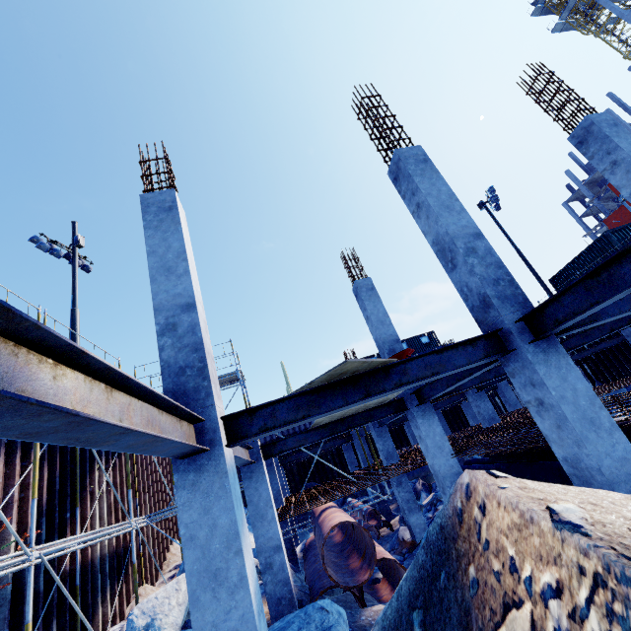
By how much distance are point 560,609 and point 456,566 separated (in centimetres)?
50

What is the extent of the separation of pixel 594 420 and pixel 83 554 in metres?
13.3

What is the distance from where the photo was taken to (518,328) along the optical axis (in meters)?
4.79

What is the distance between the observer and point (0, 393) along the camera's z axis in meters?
1.11

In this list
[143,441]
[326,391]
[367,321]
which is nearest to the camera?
[143,441]

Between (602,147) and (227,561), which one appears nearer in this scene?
(227,561)

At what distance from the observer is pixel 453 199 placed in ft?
19.5

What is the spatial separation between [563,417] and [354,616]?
5.52 m

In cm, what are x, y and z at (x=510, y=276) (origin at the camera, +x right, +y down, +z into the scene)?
(322, -64, 522)

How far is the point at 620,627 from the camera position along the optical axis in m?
0.84

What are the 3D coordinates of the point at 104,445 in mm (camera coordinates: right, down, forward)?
(-1410, 864, 2104)

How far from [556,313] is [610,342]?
19360 millimetres

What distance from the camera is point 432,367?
474 cm

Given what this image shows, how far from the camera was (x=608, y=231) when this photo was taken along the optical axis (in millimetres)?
19625

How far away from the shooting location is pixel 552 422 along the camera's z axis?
4.48 m

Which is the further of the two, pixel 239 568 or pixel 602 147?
pixel 602 147

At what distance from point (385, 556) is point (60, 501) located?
30.7ft

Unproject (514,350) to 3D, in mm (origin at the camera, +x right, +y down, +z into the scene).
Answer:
(3021, 532, 4797)

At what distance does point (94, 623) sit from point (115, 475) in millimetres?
4326

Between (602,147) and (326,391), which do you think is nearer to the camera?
(326,391)

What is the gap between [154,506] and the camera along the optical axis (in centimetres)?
1481

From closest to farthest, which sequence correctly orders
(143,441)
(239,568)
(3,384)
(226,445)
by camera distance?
(3,384) < (143,441) < (239,568) < (226,445)

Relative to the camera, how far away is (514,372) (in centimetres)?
494
